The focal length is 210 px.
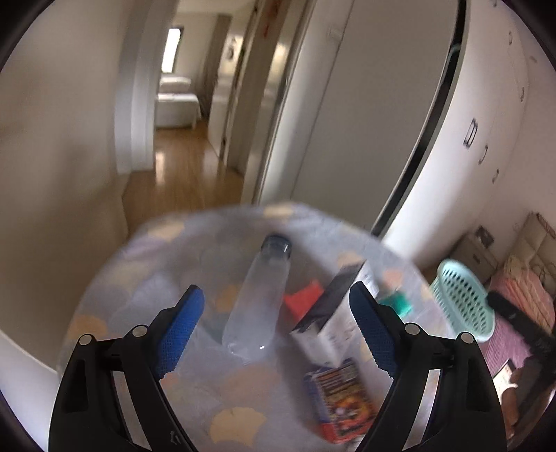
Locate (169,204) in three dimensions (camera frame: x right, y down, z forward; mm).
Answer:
(-853, -203, 1518)

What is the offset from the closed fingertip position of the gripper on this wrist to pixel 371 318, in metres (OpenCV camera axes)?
(0.043, 0.005, -0.046)

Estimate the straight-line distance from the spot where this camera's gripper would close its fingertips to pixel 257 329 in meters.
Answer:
0.073

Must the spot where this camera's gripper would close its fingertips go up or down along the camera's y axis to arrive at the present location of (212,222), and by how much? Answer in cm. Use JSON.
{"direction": "up", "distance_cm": 4.7}

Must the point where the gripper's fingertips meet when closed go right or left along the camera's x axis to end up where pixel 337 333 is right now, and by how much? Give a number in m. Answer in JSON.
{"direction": "right", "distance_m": 0.061}

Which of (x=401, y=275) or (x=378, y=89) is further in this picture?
(x=378, y=89)

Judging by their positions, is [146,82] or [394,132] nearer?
[394,132]

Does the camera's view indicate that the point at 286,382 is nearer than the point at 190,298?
No

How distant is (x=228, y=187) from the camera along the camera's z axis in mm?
1904

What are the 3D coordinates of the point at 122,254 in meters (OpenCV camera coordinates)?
(-0.209, 0.033, 0.232)

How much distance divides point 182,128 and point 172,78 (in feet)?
5.250

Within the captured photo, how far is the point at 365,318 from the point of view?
0.090 meters

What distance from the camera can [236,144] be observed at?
2066mm

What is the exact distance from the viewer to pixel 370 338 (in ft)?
0.272

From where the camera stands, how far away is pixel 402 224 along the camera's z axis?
710 mm

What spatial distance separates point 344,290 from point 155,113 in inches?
88.95

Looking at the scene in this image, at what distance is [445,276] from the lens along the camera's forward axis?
484 millimetres

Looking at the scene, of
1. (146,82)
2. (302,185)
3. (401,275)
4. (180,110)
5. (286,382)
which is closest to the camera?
(286,382)

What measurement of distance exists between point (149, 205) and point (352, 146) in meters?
1.467

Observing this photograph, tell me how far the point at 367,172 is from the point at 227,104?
197.2 centimetres

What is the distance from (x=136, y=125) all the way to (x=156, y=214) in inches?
38.35

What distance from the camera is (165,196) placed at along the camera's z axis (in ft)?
5.176

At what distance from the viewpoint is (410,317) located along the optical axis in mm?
280

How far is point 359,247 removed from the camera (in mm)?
378

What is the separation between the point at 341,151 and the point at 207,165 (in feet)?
5.636

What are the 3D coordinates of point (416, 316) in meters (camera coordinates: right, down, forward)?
(0.233, 0.144, 0.284)

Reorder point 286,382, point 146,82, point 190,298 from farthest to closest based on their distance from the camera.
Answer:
point 146,82
point 286,382
point 190,298
